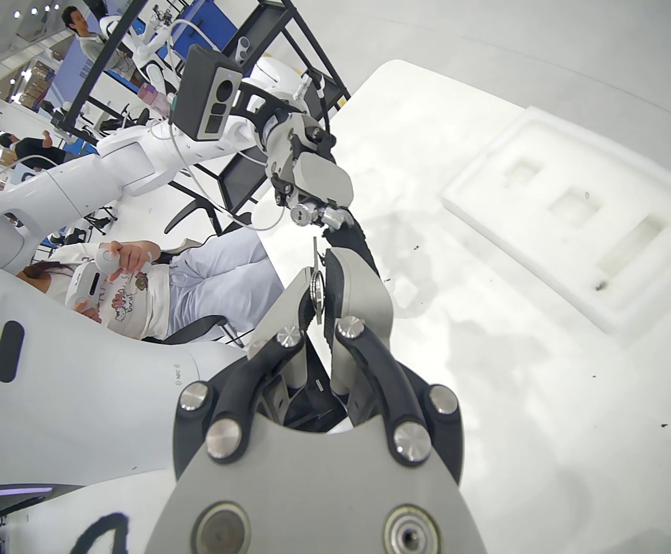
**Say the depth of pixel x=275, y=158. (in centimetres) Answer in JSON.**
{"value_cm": 27.5}

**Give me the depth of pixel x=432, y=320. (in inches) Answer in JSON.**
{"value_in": 16.7}

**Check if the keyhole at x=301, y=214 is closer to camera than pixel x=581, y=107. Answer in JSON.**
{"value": true}

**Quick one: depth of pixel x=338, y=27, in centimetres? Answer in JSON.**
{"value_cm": 187.1}

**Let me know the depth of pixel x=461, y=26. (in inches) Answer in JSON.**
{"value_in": 49.4}

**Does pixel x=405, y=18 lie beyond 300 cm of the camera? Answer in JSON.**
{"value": false}

